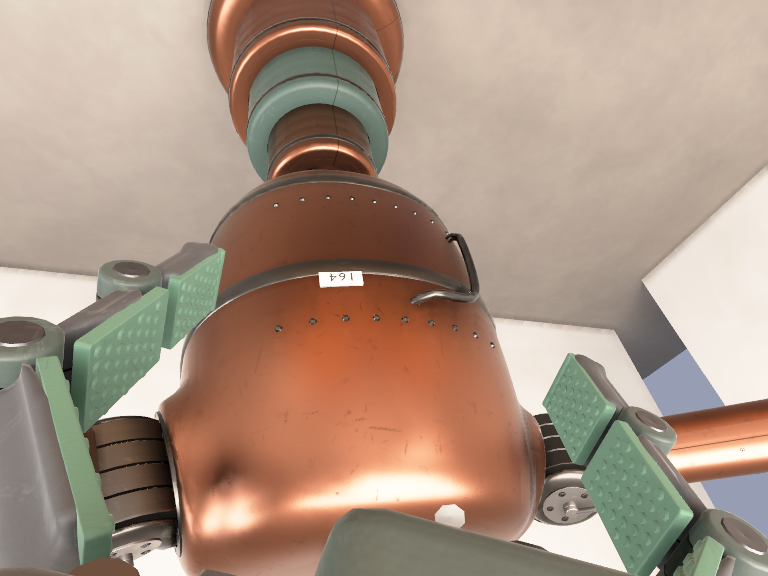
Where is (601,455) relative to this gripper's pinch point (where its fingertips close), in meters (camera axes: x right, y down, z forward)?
(0.062, 0.033, -0.032)

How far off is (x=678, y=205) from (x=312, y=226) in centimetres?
221.7

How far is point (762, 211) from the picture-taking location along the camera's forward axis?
2.05m

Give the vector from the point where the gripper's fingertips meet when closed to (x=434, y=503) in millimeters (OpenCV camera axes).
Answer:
(38, 158, 207)

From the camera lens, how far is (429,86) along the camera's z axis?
154.6 centimetres

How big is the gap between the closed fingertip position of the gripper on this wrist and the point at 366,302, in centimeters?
28.9

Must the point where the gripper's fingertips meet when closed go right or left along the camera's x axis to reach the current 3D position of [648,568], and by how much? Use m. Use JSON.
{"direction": "right", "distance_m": 0.062}

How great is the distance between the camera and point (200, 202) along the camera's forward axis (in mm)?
1761

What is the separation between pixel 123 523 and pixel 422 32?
1458mm

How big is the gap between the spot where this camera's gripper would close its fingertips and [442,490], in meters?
0.26

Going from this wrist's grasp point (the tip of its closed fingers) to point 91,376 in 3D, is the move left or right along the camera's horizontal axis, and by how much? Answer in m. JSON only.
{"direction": "left", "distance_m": 0.066}

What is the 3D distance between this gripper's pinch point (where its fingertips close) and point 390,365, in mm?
254

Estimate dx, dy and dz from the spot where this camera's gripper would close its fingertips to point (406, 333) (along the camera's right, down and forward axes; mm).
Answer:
(19, 27, 277)

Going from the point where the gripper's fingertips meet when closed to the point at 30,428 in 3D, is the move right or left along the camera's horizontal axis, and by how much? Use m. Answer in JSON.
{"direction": "left", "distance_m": 0.062}

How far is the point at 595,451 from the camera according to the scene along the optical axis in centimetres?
15.1

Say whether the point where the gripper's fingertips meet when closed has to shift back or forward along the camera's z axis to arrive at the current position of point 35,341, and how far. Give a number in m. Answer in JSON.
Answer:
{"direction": "back", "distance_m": 0.080}

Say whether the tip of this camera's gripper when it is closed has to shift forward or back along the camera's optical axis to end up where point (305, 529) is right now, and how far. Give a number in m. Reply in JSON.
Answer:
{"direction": "forward", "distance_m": 0.189}

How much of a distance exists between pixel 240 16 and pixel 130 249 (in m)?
1.13

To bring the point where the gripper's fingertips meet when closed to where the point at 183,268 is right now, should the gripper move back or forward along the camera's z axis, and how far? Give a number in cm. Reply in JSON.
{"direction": "back", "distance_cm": 3.0}

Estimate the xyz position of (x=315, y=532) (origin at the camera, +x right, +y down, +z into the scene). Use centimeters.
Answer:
(-5.3, 19.0, 36.2)
